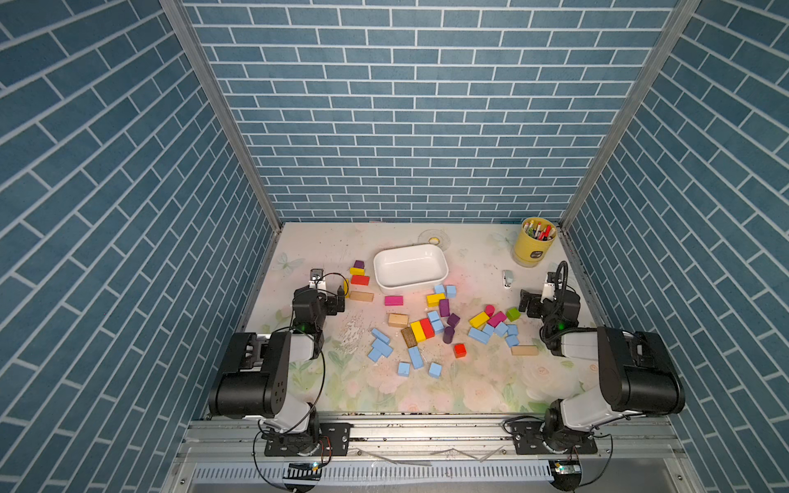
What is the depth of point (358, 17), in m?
0.735
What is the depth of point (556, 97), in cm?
88.5
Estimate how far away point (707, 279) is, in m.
0.676
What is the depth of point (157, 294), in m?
0.673
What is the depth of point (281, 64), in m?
0.818
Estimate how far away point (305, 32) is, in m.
0.758
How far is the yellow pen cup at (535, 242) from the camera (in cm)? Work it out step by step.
Physical span ~ 18.2 cm
Endpoints: (528, 267), (542, 217)
Span in pixels = sqrt((542 - 528)**2 + (267 - 217)**2) = 52 px
Focal length ~ 300 px
Distance = focal length * physical span / span in pixels = 300 * 18.2 / 52 = 105.0 cm
